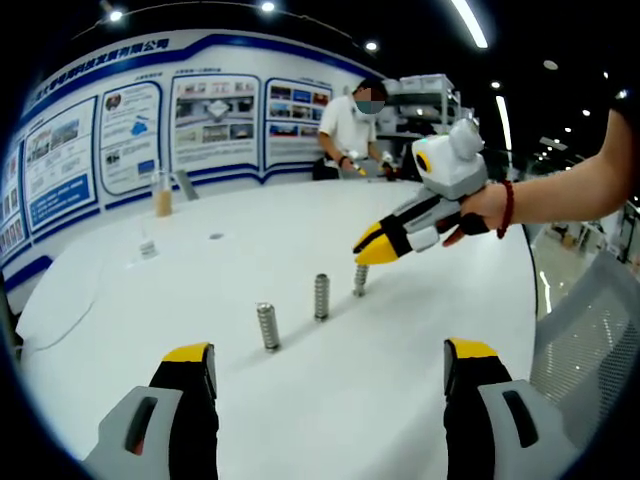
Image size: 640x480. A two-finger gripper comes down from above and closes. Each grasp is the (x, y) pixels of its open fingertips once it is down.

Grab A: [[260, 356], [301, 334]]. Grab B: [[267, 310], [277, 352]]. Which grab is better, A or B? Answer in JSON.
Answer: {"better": "B", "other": "misses"}

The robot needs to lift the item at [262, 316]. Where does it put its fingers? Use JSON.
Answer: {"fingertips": [[248, 339], [289, 321]]}

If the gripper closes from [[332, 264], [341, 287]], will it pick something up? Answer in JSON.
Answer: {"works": false, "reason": "misses"}

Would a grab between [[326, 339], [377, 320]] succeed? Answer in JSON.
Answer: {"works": false, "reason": "misses"}

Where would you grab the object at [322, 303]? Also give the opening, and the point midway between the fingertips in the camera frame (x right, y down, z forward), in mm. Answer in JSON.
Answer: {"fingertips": [[298, 305], [344, 293]], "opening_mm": 56, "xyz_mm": [-3, 60, 228]}

